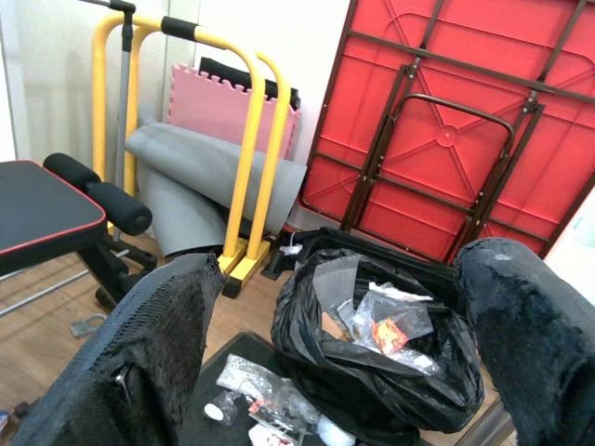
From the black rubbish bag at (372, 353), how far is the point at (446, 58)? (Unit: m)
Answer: 0.862
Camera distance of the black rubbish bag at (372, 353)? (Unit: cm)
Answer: 80.1
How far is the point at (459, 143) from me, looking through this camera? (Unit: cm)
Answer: 116.4
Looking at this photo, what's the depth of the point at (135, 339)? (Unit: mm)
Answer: 63
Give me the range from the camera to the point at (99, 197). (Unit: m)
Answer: 0.645
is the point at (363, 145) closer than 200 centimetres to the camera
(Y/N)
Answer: Y
